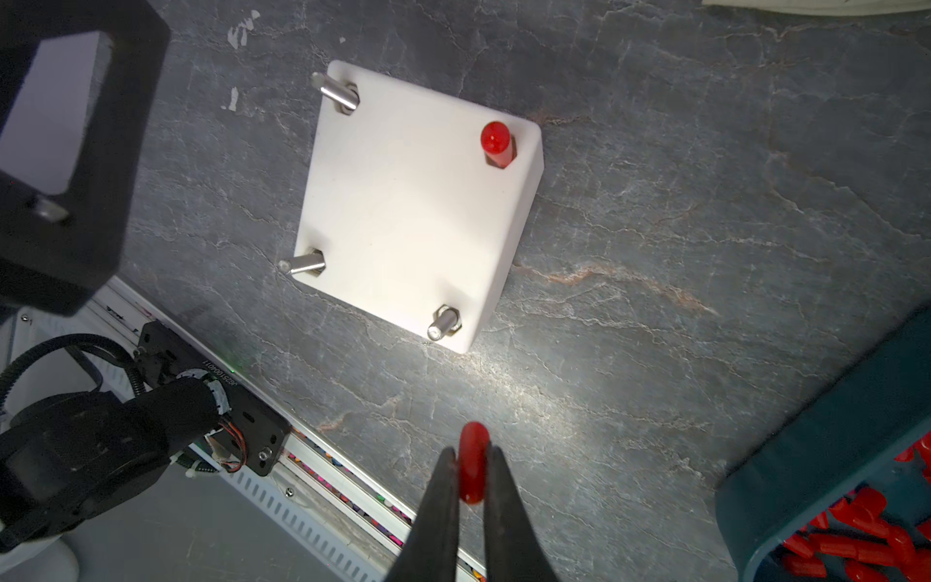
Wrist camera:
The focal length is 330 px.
**What distance is the red sleeve from the camera at, in meters?**
0.090 meters

**How far must the end effector travel sideways and vertically to aim directly at the white box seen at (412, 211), in meters?**
left 0.028 meters, then up 0.046 meters

**For this image, determine the depth of the white box. Report lengths in meters.**
0.159 meters

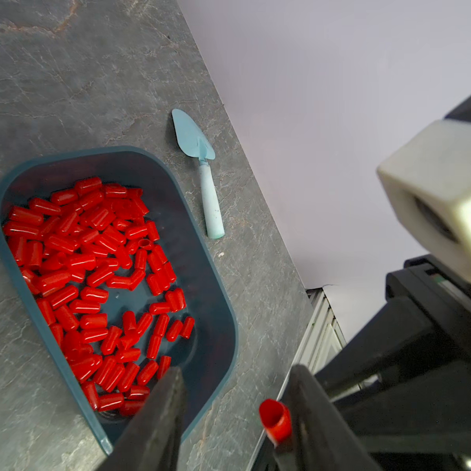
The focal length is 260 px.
**What distance is the pale blue plastic trowel from the camera at, in meters?**
0.388 meters

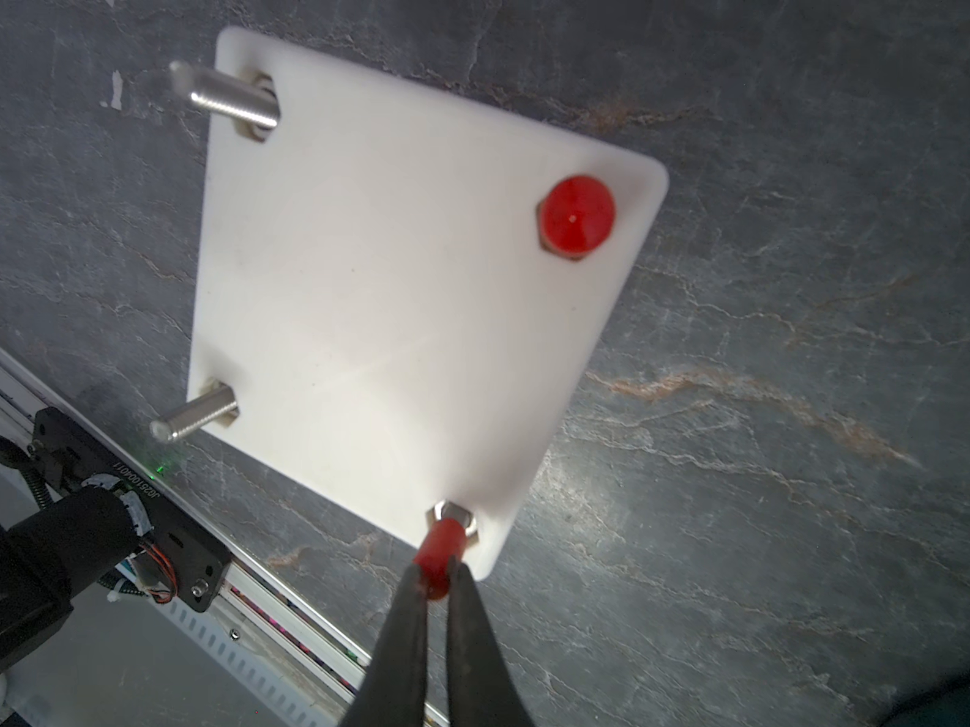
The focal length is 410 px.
**What distance is the cream-white box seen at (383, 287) from the camera at, in meters?**
0.101 meters

